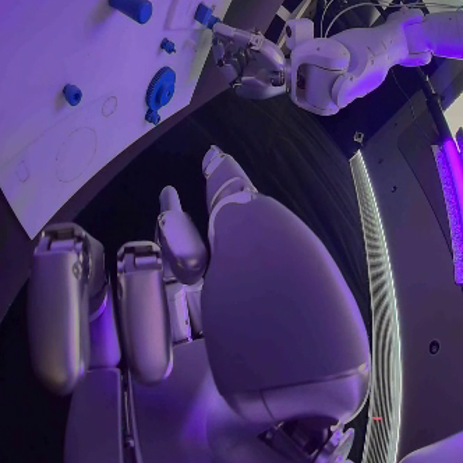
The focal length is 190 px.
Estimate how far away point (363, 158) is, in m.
2.126
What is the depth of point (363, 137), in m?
2.235
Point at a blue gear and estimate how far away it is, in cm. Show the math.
Position in the image: (162, 87)
Edges: (146, 118), (170, 70)
Apparent size = √((170 − 146)² + (118 − 70)²) = 54 px
Real size ≈ 7.5 cm
Depth = focal length × real size ÷ apparent size = 190 × 7.5 ÷ 54 = 26.4 cm
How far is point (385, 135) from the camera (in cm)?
189.2
